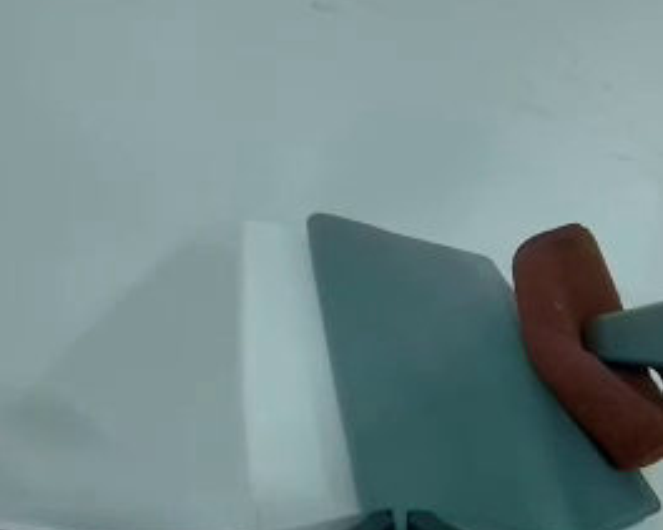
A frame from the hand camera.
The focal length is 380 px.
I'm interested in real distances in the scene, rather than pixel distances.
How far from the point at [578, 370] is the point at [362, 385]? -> Close to 11.4 centimeters.
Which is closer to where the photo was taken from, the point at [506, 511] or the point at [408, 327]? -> The point at [506, 511].
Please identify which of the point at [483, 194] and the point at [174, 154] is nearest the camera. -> The point at [174, 154] sits closer.
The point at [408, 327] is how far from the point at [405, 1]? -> roughly 20.6 centimeters
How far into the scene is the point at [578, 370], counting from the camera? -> Close to 16.2 centimeters.
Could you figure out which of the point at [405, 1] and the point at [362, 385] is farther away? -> The point at [405, 1] is the more distant one.
